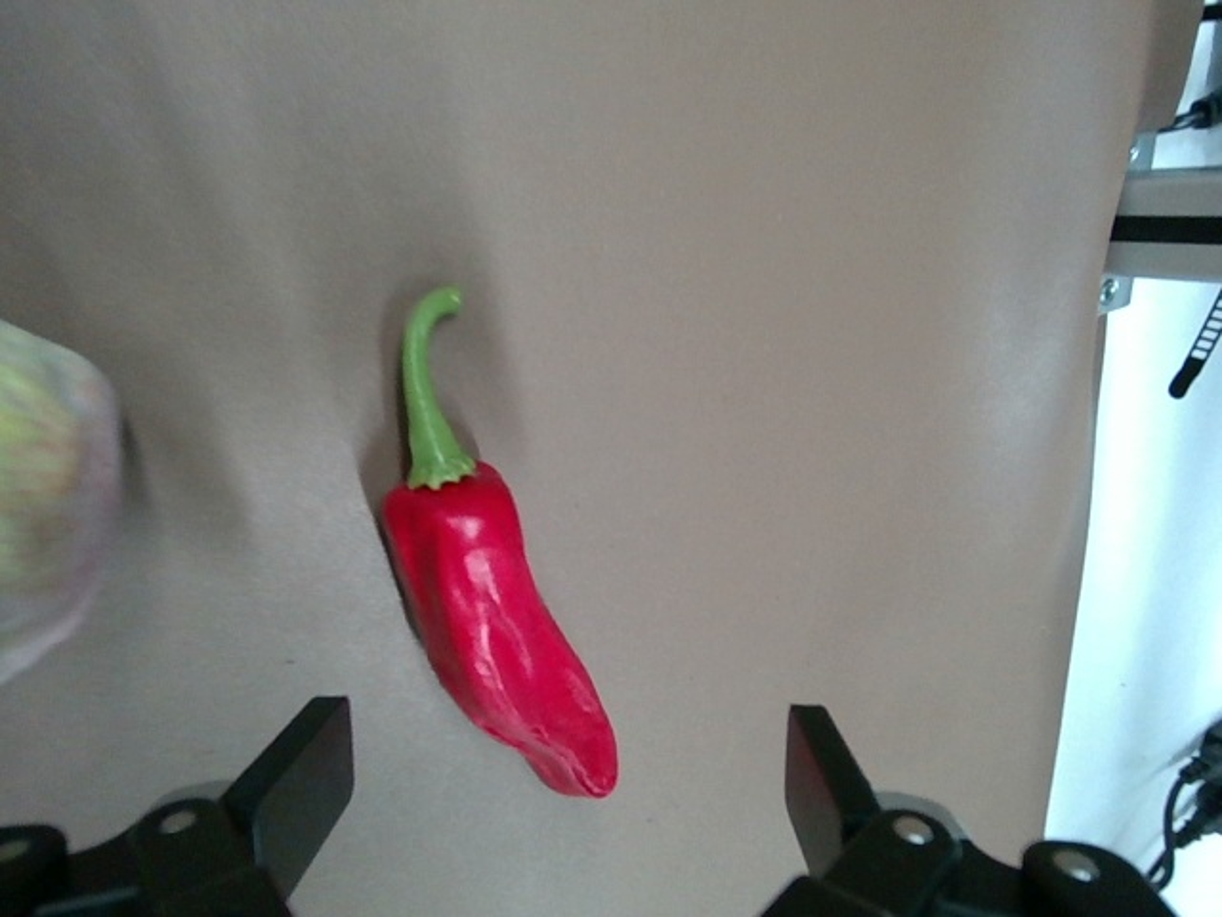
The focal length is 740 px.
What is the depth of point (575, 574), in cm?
23.8
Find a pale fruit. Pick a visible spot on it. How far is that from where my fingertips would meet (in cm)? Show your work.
Where the fingertips would meet: at (570, 746), depth ≈ 16.4 cm
Pale fruit: at (39, 501), depth ≈ 10.9 cm
Ahead = object depth − fingertip depth = 10.9 − 16.4 = -5.5 cm
Right of the fingertips ≈ -7.6 cm
Down from the fingertips ≈ -5.7 cm
Straight-line distance = √(ahead² + right² + down²) = √((-5.5)² + (-7.6)² + (-5.7)²) = 11.0 cm
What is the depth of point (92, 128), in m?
0.150
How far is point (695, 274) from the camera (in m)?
0.228
